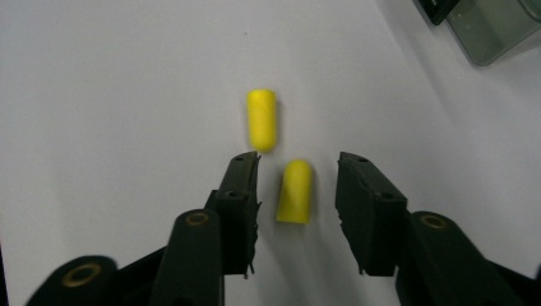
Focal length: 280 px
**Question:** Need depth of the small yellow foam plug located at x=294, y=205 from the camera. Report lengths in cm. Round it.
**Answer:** Maybe 10 cm.

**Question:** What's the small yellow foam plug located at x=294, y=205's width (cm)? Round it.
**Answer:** It measures about 1 cm.

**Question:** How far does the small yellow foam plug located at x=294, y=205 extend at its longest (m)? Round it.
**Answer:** Best guess, 0.02 m.

